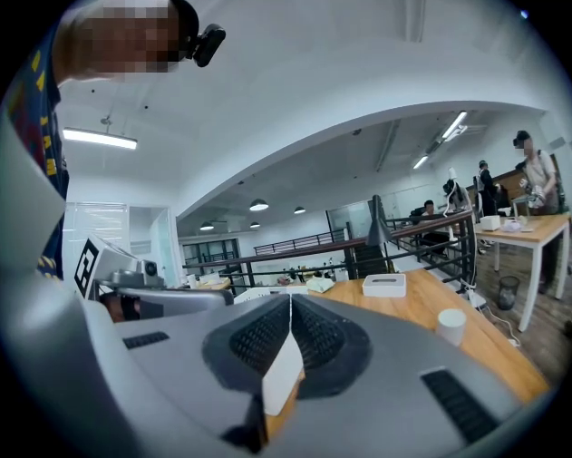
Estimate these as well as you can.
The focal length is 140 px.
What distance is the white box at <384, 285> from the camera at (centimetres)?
It's roughly 55.6 centimetres from the lens.

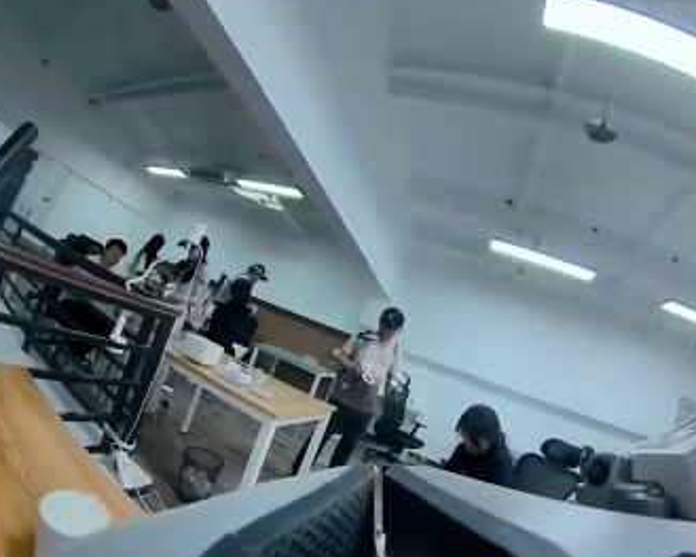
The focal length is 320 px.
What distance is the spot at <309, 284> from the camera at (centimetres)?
It's roughly 535.8 centimetres from the lens.

